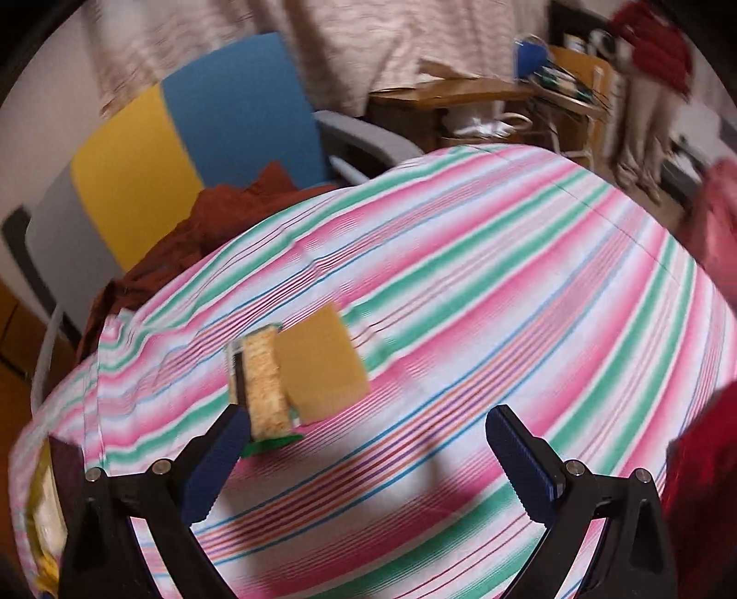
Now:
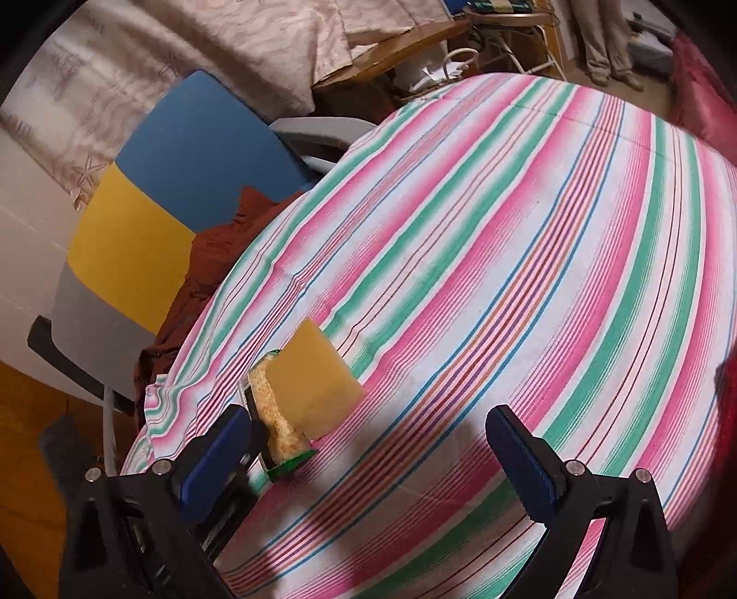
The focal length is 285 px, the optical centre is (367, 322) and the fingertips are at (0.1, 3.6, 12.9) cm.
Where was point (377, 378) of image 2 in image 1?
[385, 379]
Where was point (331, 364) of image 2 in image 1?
[347, 353]
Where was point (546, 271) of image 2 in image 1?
[553, 331]
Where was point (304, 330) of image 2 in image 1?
[325, 314]
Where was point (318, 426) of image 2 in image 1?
[316, 411]
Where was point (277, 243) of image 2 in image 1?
[305, 223]
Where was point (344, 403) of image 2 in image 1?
[350, 394]
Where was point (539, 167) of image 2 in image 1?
[565, 244]
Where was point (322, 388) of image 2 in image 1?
[334, 374]
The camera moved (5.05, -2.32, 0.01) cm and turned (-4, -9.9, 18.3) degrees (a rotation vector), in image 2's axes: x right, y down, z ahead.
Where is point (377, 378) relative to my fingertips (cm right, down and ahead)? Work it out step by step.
In image 1: (385, 379)
Lens distortion: small
Corrected for the turn = (385, 379) rotated by (4, 9.9, -18.3) degrees = (449, 344)
Shift in x = 449 - 377 = 72 px
Pixels from centre = 449 - 367 = 82 px
Depth = (focal length · move right - pixels from centre · move ahead) / shift = (285 · 5.05 - 82 · 0.01) / 72 = (1439.25 - 0.82) / 72 = 1438.43 / 72 = 20.0 cm
Right of the camera = (x - centre x) · depth / focal length = (377 - 367) · 20.0 / 285 = 0.7 cm
Down from the camera = (y - centre y) · depth / focal length = (378 - 322) · 20.0 / 285 = 3.9 cm
From the fingertips = (right, down, depth) - fingertips = (0.7, 3.9, 20.0) - (0.1, 3.6, 12.9) = (0.6, 0.3, 7.1) cm
Between the fingers? no
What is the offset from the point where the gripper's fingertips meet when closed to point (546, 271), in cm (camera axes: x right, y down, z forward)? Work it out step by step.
In image 1: (553, 331)
Lens distortion: too large to triangulate
Estimated depth ≈ 16.3 cm
Right of the camera ≈ 12.2 cm
Down from the camera ≈ -3.5 cm
From the fingertips = (right, down, depth) - fingertips = (12.2, -3.5, 16.3) - (0.1, 3.6, 12.9) = (12.1, -7.1, 3.4) cm
Between the fingers? no
